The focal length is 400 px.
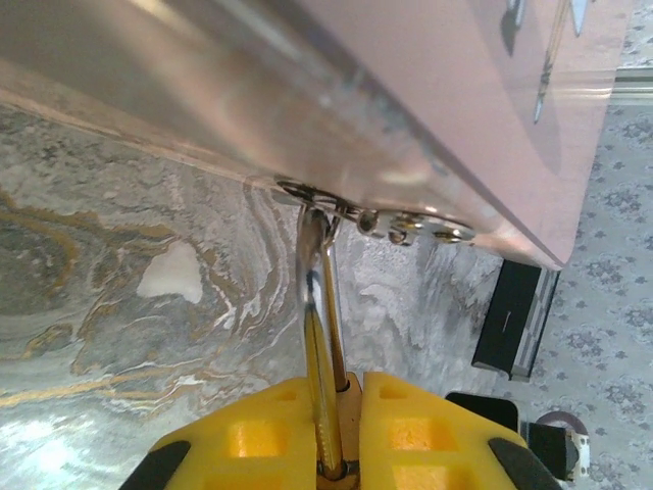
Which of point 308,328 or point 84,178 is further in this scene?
point 84,178

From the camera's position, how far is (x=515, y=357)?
16.65 inches

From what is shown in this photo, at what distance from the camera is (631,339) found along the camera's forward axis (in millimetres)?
582

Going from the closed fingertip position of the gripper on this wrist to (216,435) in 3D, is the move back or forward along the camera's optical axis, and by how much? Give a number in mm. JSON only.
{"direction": "back", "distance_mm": 26}

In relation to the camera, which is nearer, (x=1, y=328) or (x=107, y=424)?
(x=1, y=328)

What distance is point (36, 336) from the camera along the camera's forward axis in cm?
9.0

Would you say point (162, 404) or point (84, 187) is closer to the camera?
point (84, 187)

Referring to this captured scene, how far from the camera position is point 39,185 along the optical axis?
0.276 ft

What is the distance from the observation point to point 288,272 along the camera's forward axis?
0.513ft

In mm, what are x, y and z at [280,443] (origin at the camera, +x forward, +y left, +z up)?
(64, 8, -32)

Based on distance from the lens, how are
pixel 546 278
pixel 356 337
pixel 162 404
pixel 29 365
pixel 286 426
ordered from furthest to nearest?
1. pixel 546 278
2. pixel 356 337
3. pixel 162 404
4. pixel 29 365
5. pixel 286 426

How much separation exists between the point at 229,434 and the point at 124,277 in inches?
2.20

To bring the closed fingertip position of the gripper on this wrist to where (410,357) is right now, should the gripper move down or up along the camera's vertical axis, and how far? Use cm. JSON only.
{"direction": "down", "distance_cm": 4.5}

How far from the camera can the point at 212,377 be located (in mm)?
137

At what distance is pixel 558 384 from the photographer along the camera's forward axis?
614 millimetres

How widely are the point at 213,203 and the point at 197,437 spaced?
0.07m

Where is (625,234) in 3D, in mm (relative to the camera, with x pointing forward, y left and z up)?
(613, -456, 18)

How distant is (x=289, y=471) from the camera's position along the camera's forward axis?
55mm

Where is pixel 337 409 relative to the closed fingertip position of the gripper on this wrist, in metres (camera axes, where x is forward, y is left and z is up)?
(-0.020, 0.000, 0.005)

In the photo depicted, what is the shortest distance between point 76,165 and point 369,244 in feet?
0.45

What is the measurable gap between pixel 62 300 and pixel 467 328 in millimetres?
368

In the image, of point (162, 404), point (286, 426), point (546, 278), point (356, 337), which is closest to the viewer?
point (286, 426)

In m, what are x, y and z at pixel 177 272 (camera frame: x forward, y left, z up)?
(0.116, 0.045, -0.008)

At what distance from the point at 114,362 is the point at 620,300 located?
0.70 meters

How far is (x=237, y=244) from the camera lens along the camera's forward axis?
13.3 cm

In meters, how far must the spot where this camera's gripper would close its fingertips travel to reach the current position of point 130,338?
0.06

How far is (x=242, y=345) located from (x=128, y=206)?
67mm
